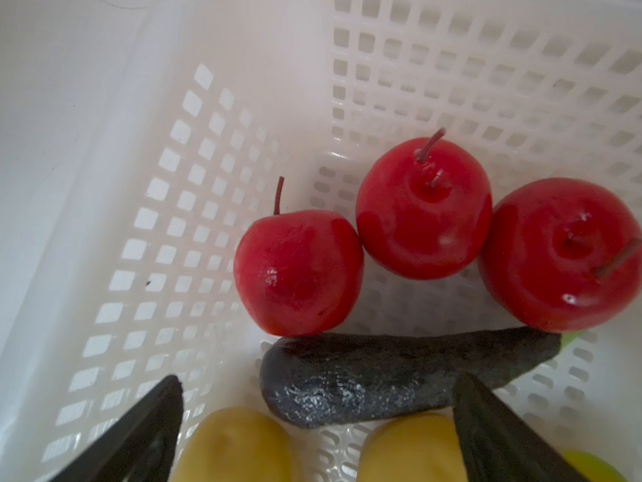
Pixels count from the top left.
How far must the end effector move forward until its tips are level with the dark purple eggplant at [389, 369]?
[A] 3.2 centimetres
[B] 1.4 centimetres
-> [A] 3.2 centimetres
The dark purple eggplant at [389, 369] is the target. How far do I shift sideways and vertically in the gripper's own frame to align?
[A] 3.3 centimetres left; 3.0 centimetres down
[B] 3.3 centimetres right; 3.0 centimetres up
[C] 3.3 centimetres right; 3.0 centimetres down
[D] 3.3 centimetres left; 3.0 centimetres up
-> [C] 3.3 centimetres right; 3.0 centimetres down
